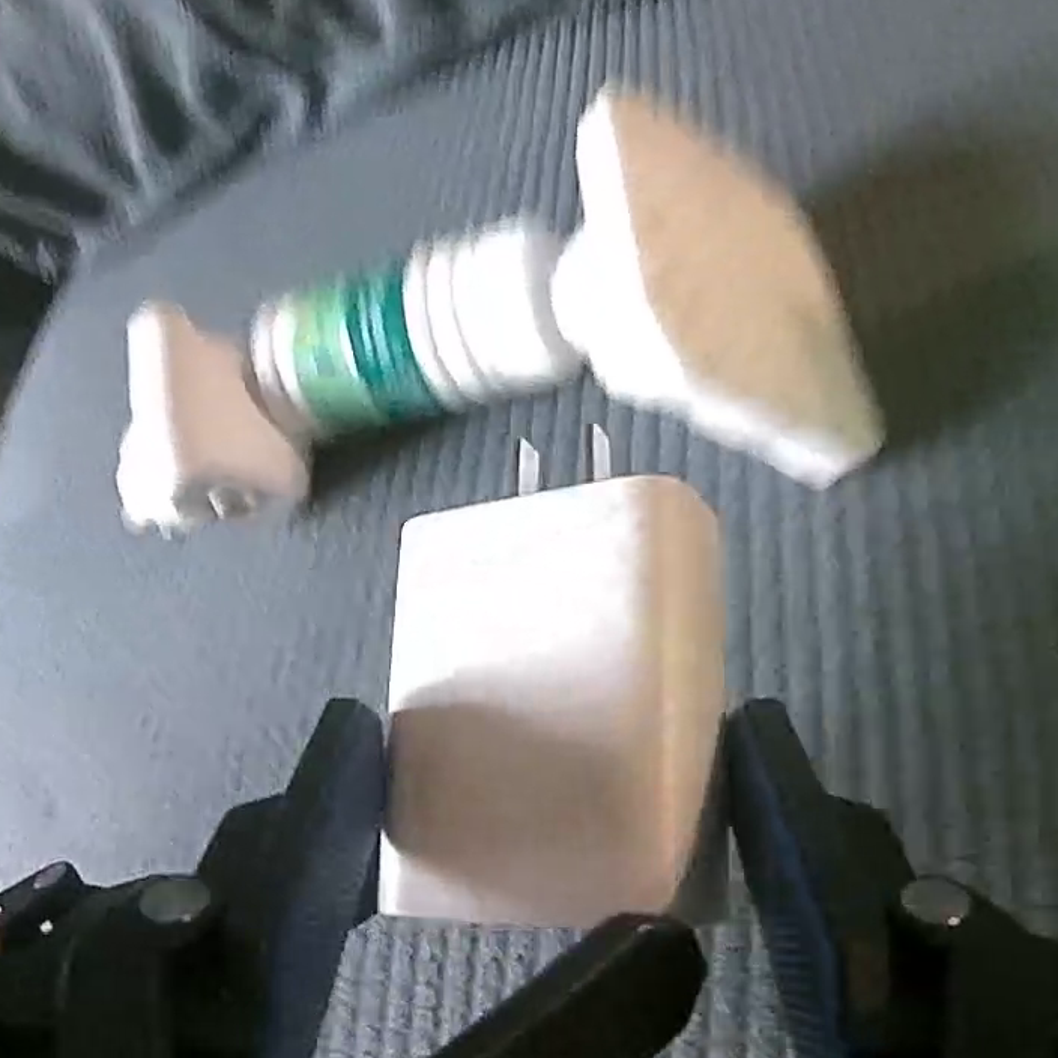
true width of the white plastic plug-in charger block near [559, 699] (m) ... 0.039
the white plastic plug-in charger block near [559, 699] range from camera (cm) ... 9.7
